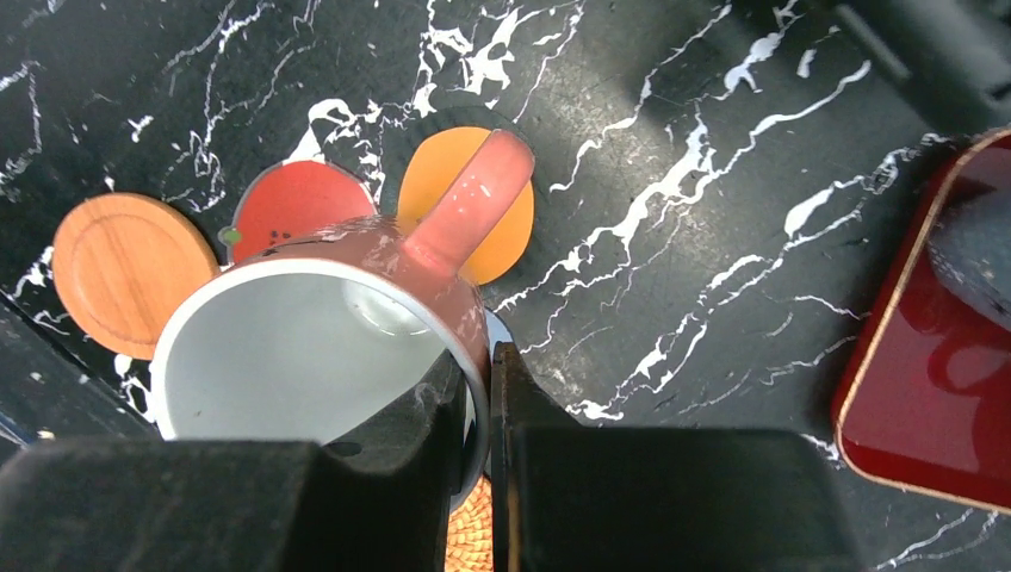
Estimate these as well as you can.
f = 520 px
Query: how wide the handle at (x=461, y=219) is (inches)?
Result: Roughly 0.5 in.
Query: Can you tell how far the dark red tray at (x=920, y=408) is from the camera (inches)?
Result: About 10.0 in.
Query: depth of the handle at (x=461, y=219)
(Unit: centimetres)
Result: 12.4 cm.
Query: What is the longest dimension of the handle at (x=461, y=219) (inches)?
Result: Around 1.5 in long.
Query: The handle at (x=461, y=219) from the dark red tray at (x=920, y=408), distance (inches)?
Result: The distance is about 10.4 in.
